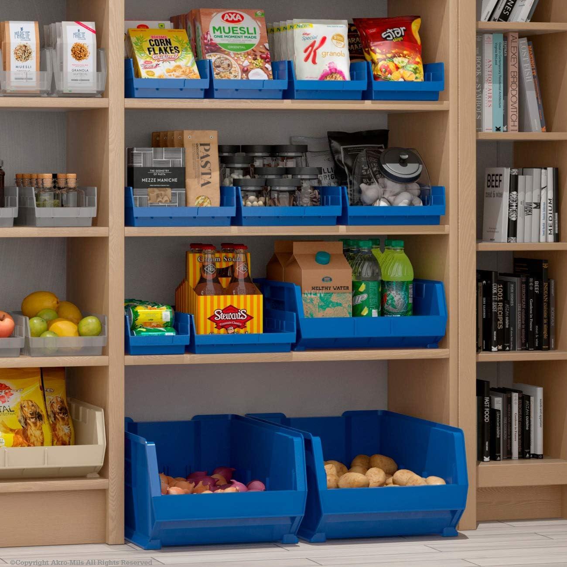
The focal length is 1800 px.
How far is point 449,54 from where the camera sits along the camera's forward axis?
6063 mm

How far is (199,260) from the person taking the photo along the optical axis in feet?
19.8

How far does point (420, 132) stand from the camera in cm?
646

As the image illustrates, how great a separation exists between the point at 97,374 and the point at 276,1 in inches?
63.6

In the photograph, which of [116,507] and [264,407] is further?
[264,407]

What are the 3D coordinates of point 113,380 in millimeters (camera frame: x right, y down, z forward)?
(-536, 305, 5669)

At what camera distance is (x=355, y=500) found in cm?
557

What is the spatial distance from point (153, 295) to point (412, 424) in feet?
3.42

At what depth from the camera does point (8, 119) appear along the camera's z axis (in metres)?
6.19

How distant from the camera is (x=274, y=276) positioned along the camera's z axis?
6.39 metres

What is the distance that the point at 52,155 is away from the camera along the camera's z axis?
629 cm

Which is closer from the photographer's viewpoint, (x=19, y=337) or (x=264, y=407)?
(x=19, y=337)

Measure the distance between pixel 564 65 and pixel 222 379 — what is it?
168 cm

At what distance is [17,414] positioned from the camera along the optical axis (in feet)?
18.9

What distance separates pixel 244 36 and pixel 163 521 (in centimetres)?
166

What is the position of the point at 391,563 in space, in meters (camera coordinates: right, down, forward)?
(0.32, 0.82, 5.28)

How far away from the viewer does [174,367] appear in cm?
652

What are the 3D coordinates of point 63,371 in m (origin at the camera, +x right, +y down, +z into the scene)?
(-0.75, 0.30, 6.09)

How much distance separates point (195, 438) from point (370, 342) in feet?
2.63

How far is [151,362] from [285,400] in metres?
1.11
